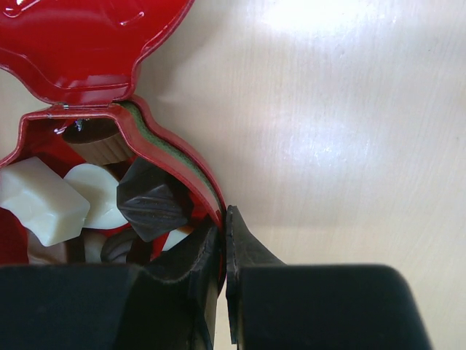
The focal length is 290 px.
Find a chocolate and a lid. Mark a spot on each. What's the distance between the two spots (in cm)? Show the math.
Chocolate: at (153, 200), depth ≈ 11.5 cm
Lid: at (75, 51), depth ≈ 10.2 cm
Offset across the image ≈ 5.9 cm
Depth offset = 11.5 − 10.2 = 1.3 cm
Distance = √(offset across the image² + depth offset²) = √(5.9² + 1.3²) = 6.0 cm
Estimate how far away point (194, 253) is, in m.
0.088
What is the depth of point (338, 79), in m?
0.136
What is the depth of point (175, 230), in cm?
13.4
